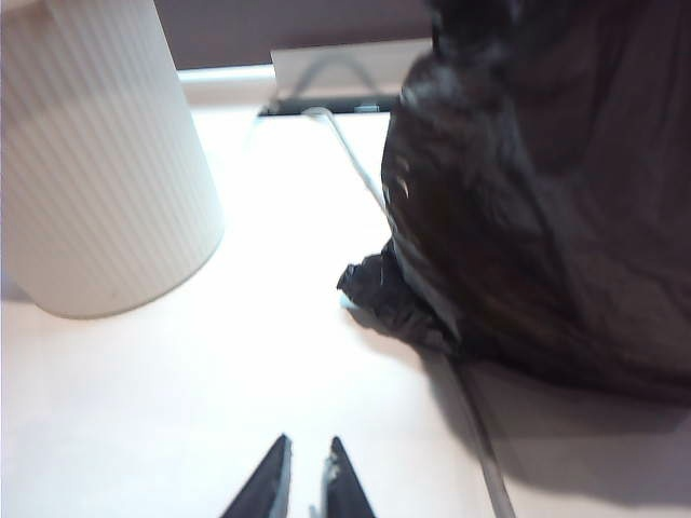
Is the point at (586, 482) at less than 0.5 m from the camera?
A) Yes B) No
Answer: A
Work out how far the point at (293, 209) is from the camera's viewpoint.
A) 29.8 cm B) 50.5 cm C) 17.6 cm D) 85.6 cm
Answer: B
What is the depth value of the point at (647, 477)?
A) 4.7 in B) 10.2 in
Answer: B
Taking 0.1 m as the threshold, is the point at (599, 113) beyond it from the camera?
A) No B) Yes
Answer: B
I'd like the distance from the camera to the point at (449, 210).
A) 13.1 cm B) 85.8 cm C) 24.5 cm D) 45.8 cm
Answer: C
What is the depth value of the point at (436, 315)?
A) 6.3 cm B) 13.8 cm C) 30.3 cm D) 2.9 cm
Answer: C
